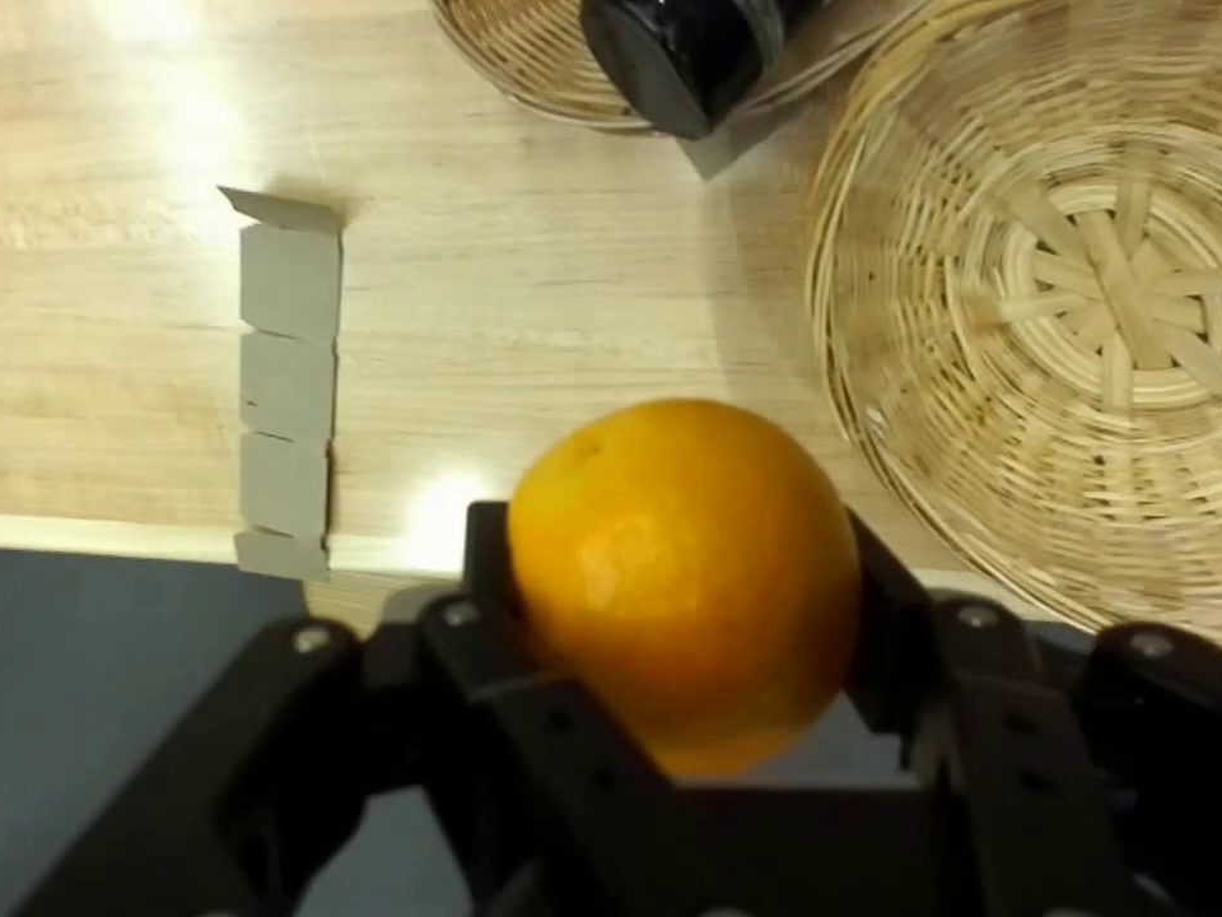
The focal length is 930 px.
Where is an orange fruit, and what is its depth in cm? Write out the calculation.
Location: (681, 536)
Edges: (556, 445), (832, 698)
Apparent size = sqrt((832 - 556)^2 + (698 - 445)^2) = 374 px
True size: about 5.4 cm
Depth = focal length * true size / apparent size = 930 * 5.4 / 374 = 13.4 cm
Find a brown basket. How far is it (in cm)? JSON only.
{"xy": [1060, 250], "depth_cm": 30.4}
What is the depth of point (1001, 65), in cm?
28.1
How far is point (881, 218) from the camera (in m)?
0.296
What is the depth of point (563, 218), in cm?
34.5
